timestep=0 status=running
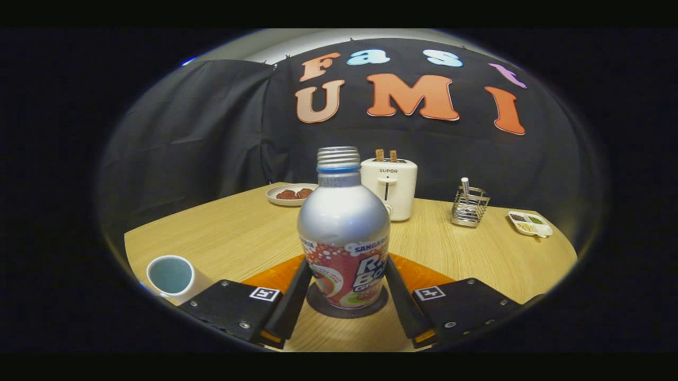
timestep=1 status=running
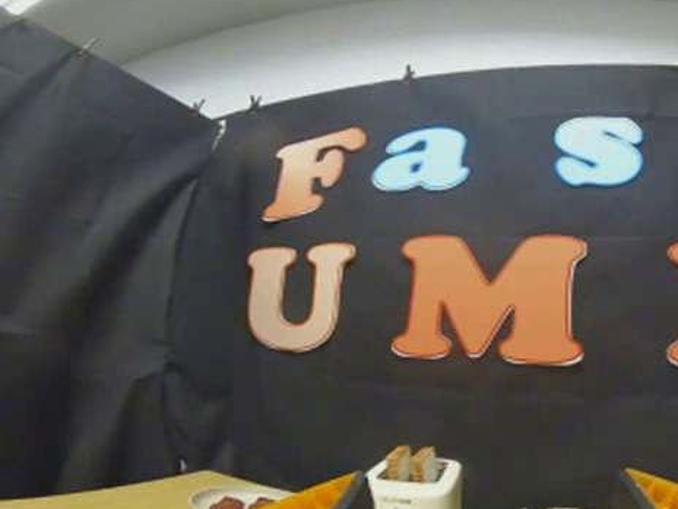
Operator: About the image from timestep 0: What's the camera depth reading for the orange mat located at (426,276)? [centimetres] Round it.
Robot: 10 centimeters
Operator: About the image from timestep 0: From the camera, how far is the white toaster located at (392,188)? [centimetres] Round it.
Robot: 37 centimeters
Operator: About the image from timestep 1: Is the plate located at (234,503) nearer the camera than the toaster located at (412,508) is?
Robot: no
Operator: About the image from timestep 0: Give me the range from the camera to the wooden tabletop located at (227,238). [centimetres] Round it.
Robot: 31 centimeters
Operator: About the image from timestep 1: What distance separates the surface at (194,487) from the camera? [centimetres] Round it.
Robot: 97 centimeters
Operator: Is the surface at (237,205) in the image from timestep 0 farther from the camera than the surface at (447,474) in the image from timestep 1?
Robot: no
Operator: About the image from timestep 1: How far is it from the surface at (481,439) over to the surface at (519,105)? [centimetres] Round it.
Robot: 90 centimeters
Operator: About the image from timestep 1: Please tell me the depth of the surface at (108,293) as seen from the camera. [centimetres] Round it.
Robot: 119 centimeters
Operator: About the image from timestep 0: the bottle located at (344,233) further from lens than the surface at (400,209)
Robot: no
